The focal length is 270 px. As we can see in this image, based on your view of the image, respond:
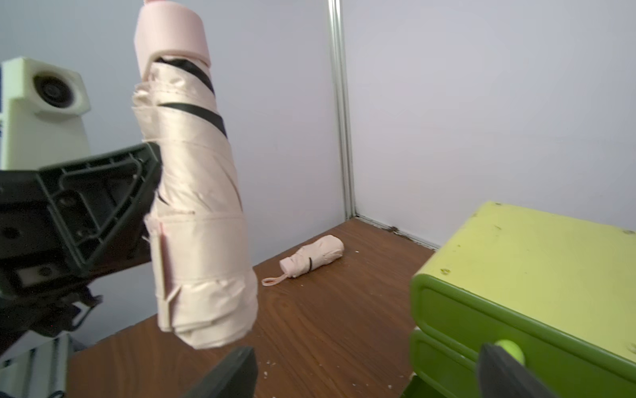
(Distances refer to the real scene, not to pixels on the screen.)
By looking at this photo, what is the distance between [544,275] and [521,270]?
0.058 ft

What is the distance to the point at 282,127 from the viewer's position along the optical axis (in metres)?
0.76

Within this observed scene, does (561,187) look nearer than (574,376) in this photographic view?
No

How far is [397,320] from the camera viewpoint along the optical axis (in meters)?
0.50

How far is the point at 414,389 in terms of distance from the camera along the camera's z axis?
0.35 metres

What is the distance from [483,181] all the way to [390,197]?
0.893ft

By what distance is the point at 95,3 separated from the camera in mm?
518

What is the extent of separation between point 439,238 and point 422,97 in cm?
33.6

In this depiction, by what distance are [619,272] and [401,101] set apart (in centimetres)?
54.3

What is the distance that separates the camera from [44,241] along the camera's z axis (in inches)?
7.59

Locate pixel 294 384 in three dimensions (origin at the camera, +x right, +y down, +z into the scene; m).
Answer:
(-0.034, 0.271, 0.420)

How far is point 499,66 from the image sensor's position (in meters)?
0.47

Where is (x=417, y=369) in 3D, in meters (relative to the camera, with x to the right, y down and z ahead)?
(0.117, 0.186, 0.296)

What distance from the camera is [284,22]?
703 millimetres

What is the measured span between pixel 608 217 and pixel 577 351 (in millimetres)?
394

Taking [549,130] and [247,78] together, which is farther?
[247,78]

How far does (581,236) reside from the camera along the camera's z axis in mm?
258

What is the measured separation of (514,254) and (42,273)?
381 millimetres

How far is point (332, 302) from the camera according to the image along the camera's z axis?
581 millimetres

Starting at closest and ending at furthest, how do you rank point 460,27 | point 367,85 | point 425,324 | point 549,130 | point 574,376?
point 574,376, point 425,324, point 549,130, point 460,27, point 367,85

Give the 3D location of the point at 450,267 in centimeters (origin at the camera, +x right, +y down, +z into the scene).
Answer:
(13.6, 6.5, 25.5)

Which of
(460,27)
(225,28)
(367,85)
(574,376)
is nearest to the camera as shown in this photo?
(574,376)
